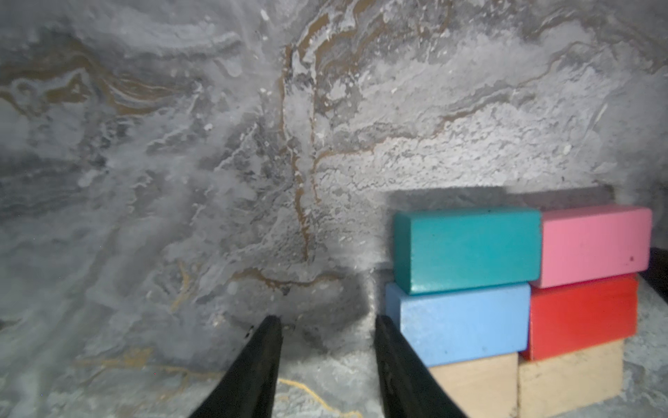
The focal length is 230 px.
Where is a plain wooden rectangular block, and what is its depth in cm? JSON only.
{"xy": [567, 382], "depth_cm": 10.9}
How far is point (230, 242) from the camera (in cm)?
9.3
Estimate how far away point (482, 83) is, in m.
0.104
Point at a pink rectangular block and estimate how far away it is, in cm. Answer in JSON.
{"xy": [595, 240], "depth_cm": 10.3}
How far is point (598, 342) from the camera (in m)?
0.109
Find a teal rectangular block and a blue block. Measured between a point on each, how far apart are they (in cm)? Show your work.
Teal rectangular block: at (460, 248), depth ≈ 9.3 cm
Blue block: at (462, 325), depth ≈ 9.6 cm
Gap in the image plane ≈ 3.1 cm
Depth gap = 9.6 - 9.3 = 0.3 cm
Straight-line distance = sqrt(gap in the image plane^2 + depth gap^2) = sqrt(3.1^2 + 0.3^2) = 3.1 cm
